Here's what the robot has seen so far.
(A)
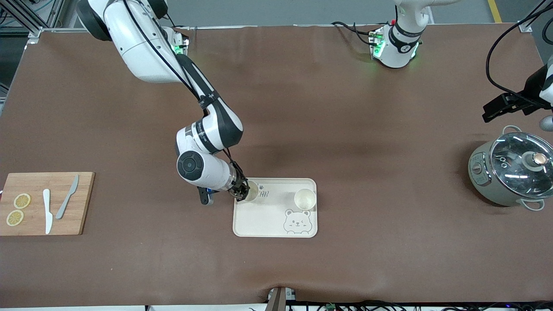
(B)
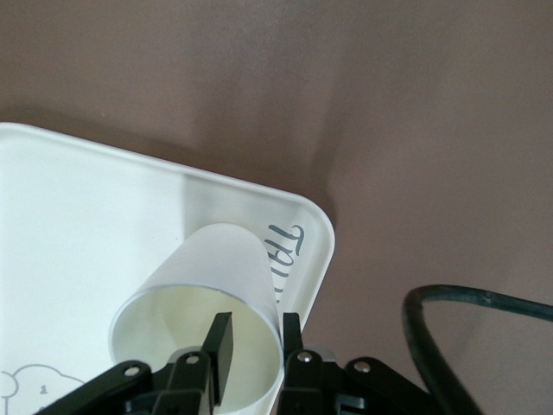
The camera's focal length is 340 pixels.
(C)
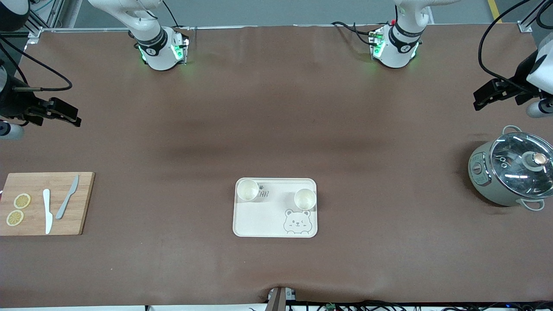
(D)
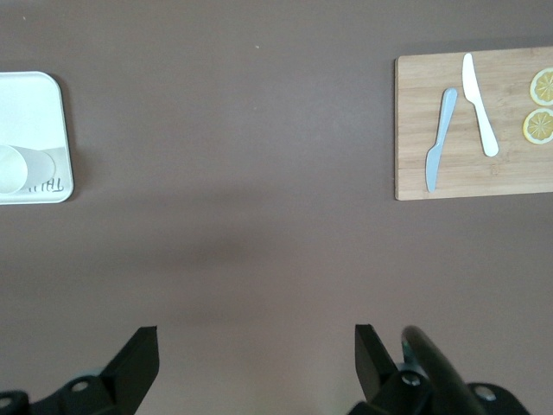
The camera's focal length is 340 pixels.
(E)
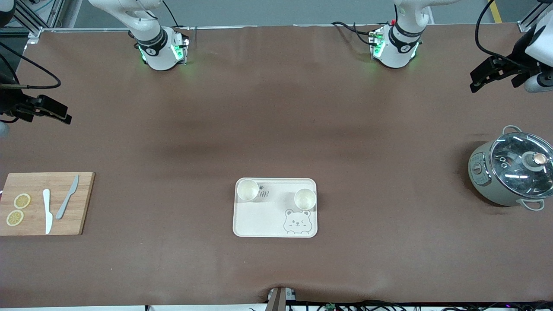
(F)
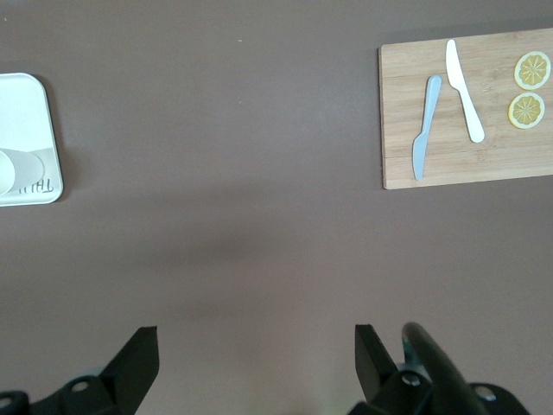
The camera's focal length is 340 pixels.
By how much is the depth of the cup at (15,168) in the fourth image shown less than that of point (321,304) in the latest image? 12.3 cm
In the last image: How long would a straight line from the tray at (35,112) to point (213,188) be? Roughly 33.0 cm
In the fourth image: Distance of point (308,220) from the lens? Roughly 60.2 cm
